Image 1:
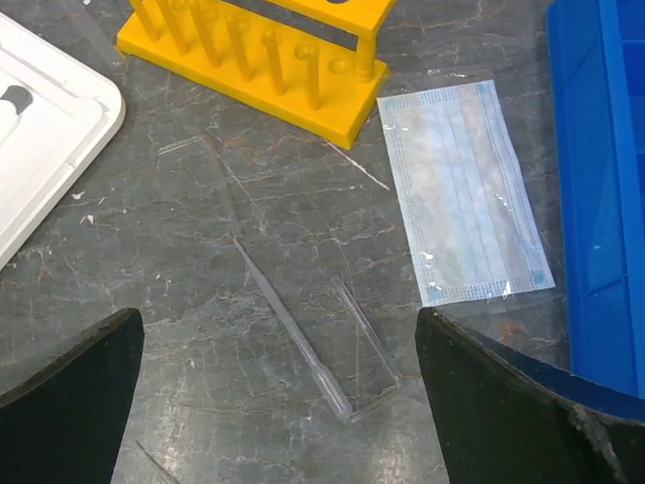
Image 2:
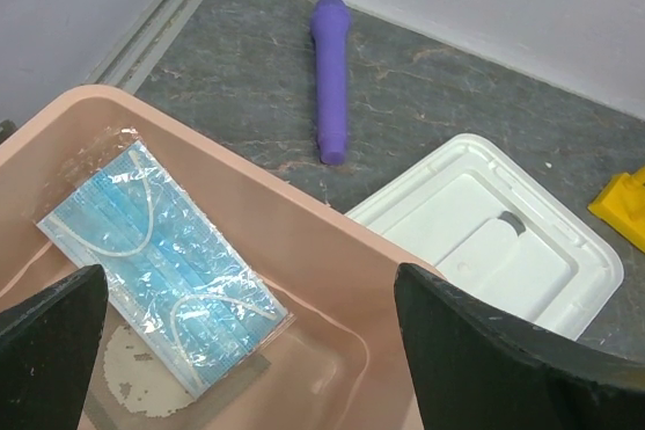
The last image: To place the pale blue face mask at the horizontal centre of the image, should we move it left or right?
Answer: Right
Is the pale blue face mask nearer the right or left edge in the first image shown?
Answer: Right
